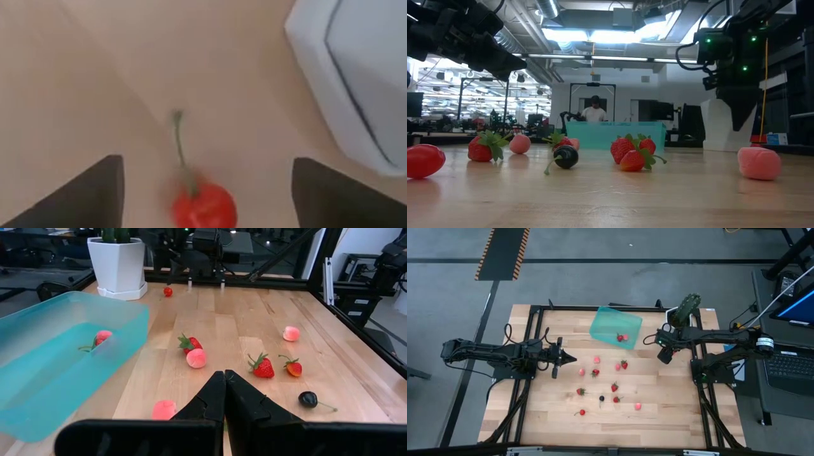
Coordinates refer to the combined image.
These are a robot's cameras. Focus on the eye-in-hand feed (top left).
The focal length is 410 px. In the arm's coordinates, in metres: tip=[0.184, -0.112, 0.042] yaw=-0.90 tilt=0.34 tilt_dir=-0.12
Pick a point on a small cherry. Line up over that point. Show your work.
Small cherry: pixel (203, 215)
Spot straight below the gripper: (166, 138)
Offset right in the image ≈ 0.012 m
Offset up in the image ≈ -0.029 m
Image right, in the arm's axes = (cos(yaw), sin(yaw)) = (cos(-0.90), sin(-0.90)) = (0.622, -0.783)
Image up, in the arm's axes = (-sin(yaw), cos(yaw)) = (0.783, 0.622)
Move = offset right * image right + offset up * image up = 0.012 * (0.622, -0.783) + (-0.029) * (0.783, 0.622) = (-0.015, -0.027) m
Goal = tip + move = (0.184, -0.112) + (-0.015, -0.027) = (0.169, -0.139) m
Length of the move = sqrt((-0.015)^2 + (-0.027)^2) = 0.031 m
Lined up before moving (within 0.02 m)? 0.031 >= 0.02, so no
